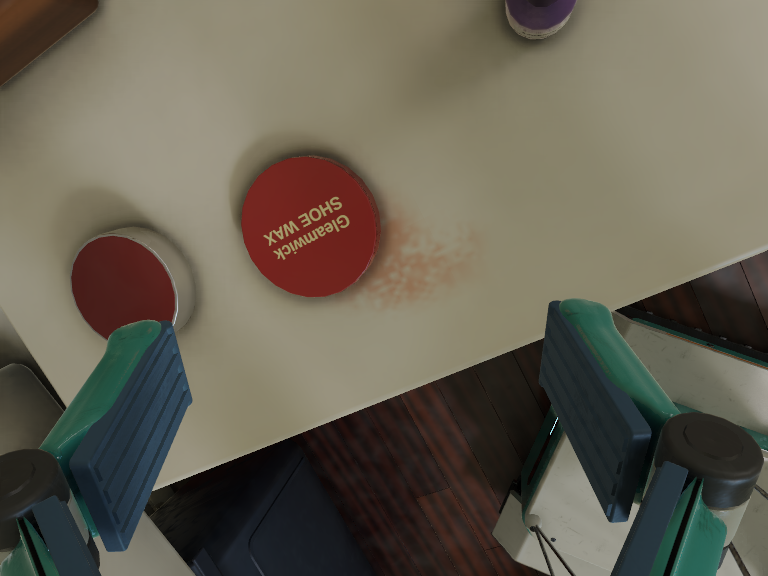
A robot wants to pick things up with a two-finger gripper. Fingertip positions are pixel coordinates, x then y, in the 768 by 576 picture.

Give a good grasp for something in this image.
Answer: [[268, 145], [356, 303]]

